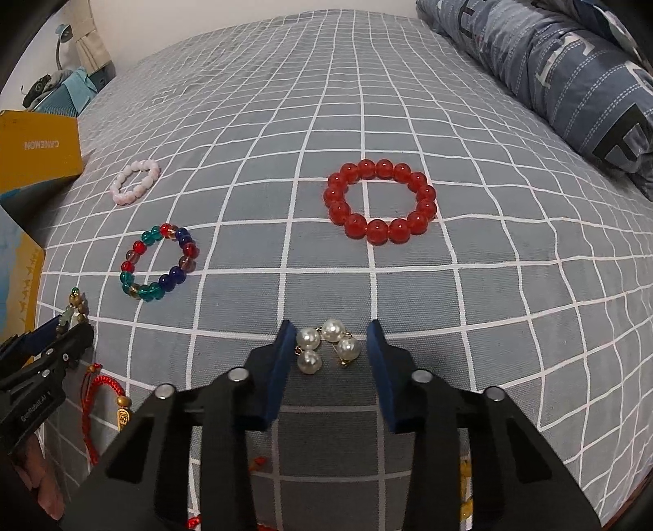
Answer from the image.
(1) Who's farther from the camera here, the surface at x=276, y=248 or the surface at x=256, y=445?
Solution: surface at x=276, y=248
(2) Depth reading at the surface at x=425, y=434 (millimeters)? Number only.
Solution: 50
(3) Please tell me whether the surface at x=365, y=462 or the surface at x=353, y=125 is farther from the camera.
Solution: surface at x=353, y=125
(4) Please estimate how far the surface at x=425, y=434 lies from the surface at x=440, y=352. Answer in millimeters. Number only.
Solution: 70
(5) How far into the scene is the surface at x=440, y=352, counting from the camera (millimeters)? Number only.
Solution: 113
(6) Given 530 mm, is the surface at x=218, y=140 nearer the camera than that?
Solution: yes
